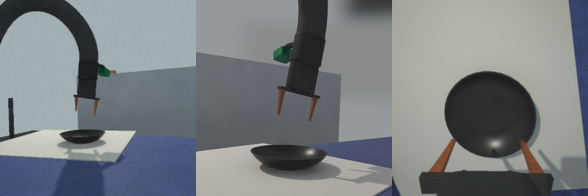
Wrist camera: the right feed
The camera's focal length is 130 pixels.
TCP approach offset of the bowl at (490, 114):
0.10 meters
